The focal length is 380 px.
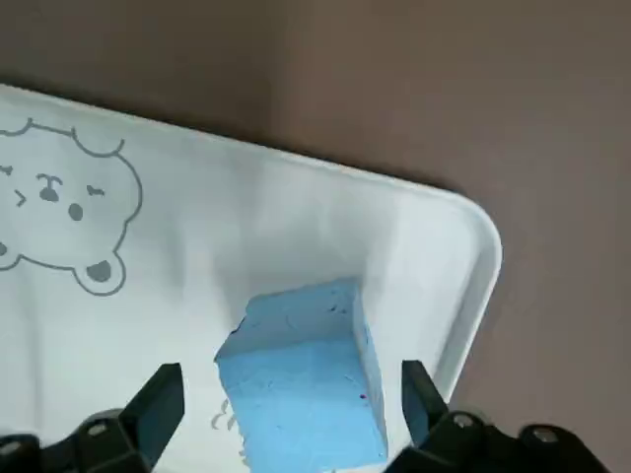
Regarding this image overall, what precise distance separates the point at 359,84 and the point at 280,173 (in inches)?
2.17

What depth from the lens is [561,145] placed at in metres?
0.172

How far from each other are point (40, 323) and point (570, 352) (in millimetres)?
291

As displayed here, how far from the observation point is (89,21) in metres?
0.178

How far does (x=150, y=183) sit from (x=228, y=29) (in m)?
0.083

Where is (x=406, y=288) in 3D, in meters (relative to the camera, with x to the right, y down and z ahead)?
(0.046, 0.025, 0.194)

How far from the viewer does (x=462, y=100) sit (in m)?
0.172

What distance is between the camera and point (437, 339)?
0.652 ft

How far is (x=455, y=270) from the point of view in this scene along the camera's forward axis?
0.620 feet

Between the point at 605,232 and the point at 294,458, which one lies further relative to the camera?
the point at 605,232

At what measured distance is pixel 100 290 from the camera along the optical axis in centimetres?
21.0

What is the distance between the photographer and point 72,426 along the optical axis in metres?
0.235

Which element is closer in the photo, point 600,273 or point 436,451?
point 436,451

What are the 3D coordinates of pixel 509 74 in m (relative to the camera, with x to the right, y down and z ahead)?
(0.085, -0.073, 0.167)

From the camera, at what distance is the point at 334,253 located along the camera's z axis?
0.193m

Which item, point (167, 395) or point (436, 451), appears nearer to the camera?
point (436, 451)

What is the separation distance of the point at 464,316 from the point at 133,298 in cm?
17.7
